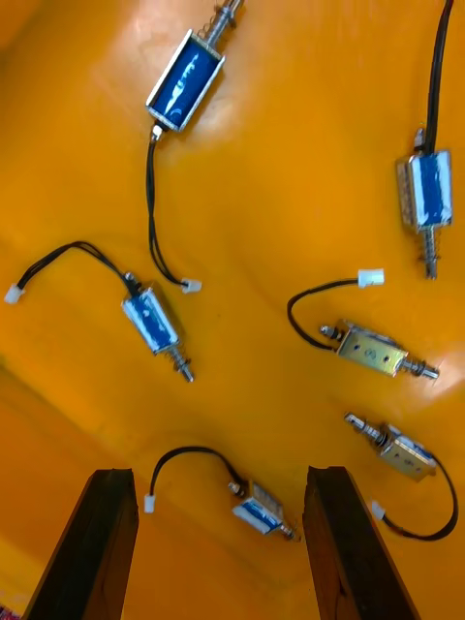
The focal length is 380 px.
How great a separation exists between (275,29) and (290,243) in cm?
8.2

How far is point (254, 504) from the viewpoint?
0.200m

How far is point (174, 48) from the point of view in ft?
0.472

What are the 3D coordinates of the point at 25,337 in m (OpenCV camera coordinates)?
(-0.097, 0.018, 0.187)

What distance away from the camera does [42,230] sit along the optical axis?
0.168 metres

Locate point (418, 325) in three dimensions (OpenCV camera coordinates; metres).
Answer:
(0.094, 0.012, 0.181)

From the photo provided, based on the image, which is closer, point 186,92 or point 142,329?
point 186,92

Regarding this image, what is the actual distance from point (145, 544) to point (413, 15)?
26.1 centimetres

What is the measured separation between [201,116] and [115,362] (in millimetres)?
120

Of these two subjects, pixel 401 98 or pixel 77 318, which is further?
pixel 77 318

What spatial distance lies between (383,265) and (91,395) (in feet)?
0.515

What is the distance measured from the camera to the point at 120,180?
0.525ft

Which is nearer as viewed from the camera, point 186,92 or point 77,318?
point 186,92

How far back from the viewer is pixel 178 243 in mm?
169

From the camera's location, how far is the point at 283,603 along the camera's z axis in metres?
0.236

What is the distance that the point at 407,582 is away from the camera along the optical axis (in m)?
0.209

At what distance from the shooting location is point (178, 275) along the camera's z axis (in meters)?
0.174
